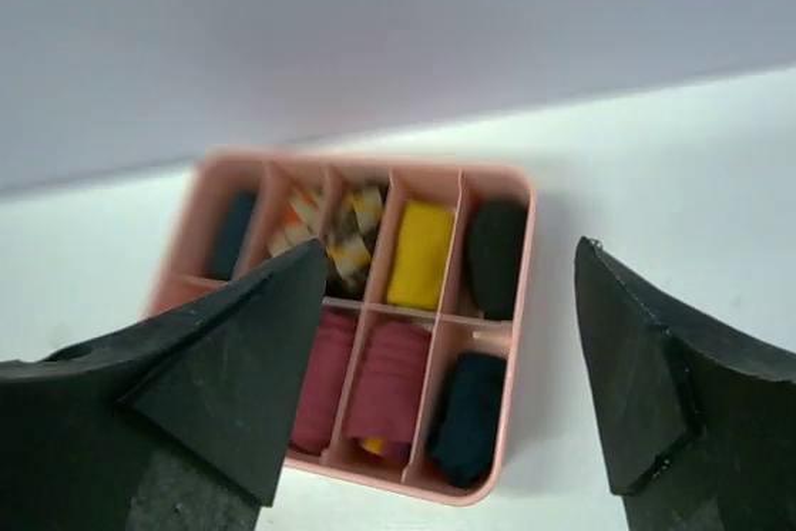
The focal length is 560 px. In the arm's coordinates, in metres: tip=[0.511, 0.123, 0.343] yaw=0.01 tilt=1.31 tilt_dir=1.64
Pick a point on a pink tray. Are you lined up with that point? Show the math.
Pink tray: at (460, 330)
Spot straight below the gripper: (550, 379)
Error right in the picture ≈ -0.059 m
Error up in the picture ≈ 0.031 m
Picture right, in the arm's axes = (cos(yaw), sin(yaw)) = (cos(0.01), sin(0.01)) = (1.000, 0.010)
Picture up, in the arm's axes = (-sin(yaw), cos(yaw)) = (-0.010, 1.000)
Move = error right · picture right + error up · picture up = -0.059 · (1.000, 0.010) + 0.031 · (-0.010, 1.000) = (-0.059, 0.030) m
Target = tip + move = (0.511, 0.123) + (-0.059, 0.030) = (0.452, 0.153) m
Distance to move = √((-0.059)² + 0.030²) = 0.066 m
Lined up (within 0.02 m)? 0.066 ≥ 0.02, so no
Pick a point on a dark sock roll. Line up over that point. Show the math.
Dark sock roll: at (494, 239)
Spot straight below the gripper: (550, 379)
Error right in the picture ≈ -0.030 m
Error up in the picture ≈ 0.094 m
Picture right, in the arm's axes = (cos(yaw), sin(yaw)) = (cos(0.01), sin(0.01)) = (1.000, 0.010)
Picture up, in the arm's axes = (-sin(yaw), cos(yaw)) = (-0.010, 1.000)
Move = error right · picture right + error up · picture up = -0.030 · (1.000, 0.010) + 0.094 · (-0.010, 1.000) = (-0.031, 0.094) m
Target = tip + move = (0.511, 0.123) + (-0.031, 0.094) = (0.480, 0.217) m
Distance to move = √((-0.031)² + 0.094²) = 0.099 m
Already lined up (within 0.02 m)? 0.099 ≥ 0.02, so no
